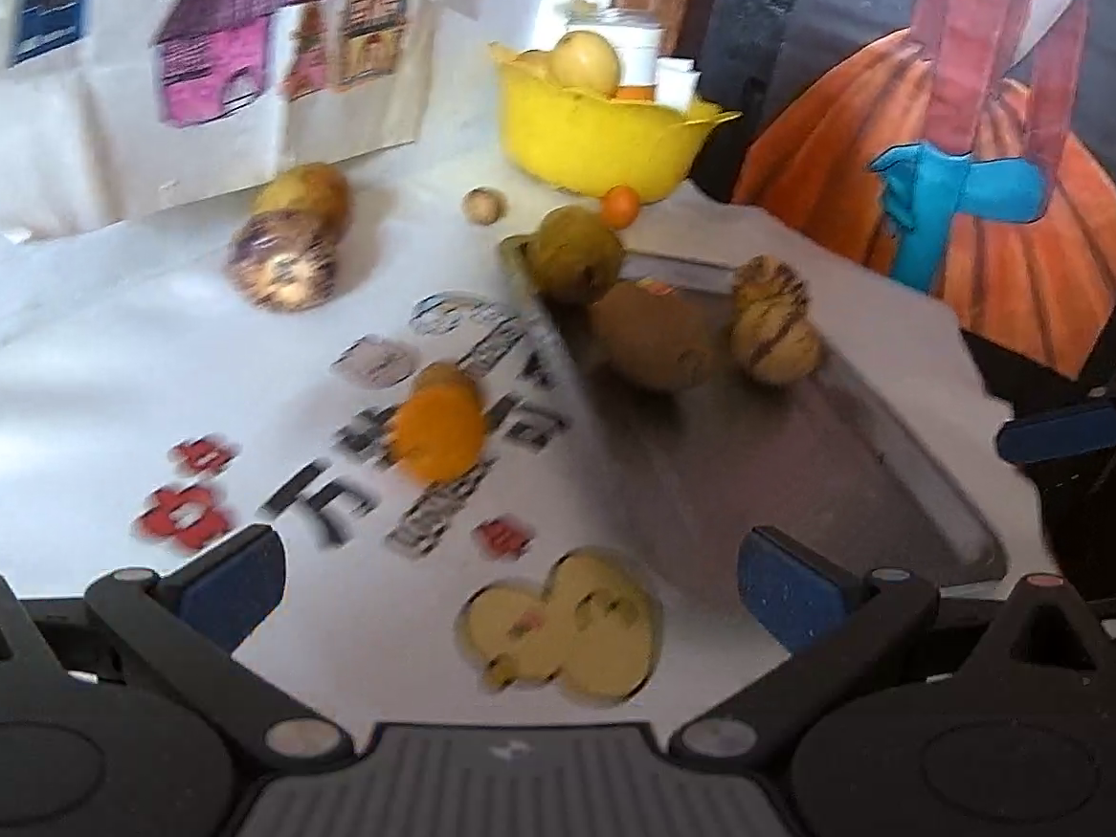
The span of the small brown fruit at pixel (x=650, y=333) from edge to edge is 5 centimeters.
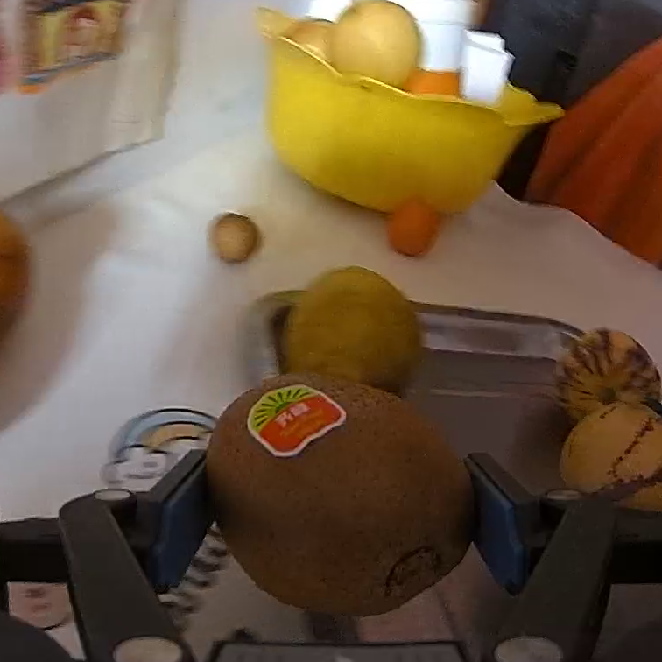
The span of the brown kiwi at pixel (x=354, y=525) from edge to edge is 5 centimeters.
